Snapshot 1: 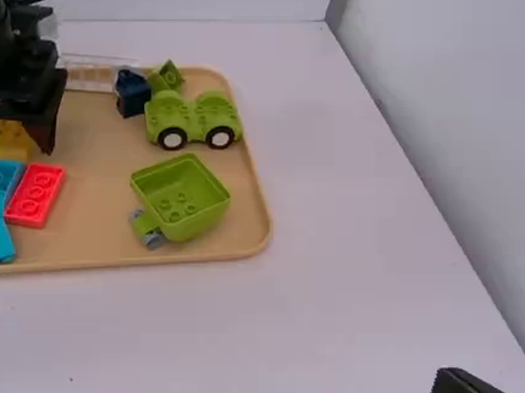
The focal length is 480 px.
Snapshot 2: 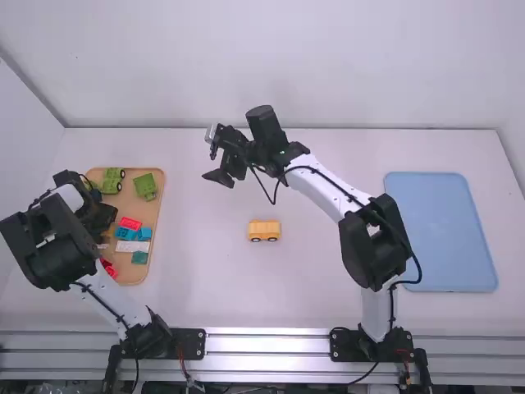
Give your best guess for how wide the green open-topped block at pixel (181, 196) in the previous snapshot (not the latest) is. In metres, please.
0.075 metres.
